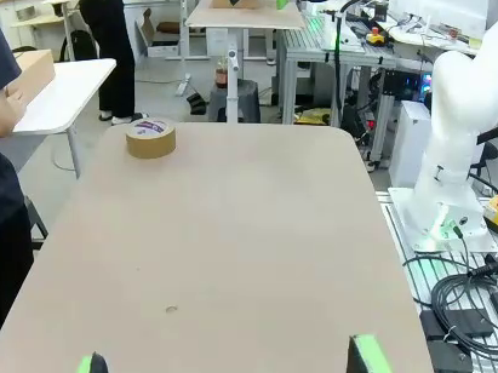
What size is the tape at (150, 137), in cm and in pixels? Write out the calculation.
Real size ≈ 10.4 cm
Opposite edges: (126, 138), (175, 138)
Apparent size = 175 - 126 = 49 px
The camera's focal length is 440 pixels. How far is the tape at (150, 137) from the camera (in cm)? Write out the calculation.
Distance from the camera = focal length × real size / apparent size = 440 × 10.4 / 49 = 93.4 cm
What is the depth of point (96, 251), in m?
0.704
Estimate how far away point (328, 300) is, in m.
0.603
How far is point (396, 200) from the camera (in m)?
1.012
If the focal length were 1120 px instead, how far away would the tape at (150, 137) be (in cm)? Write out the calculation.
Distance from the camera = focal length × real size / apparent size = 1120 × 10.4 / 49 = 237.7 cm
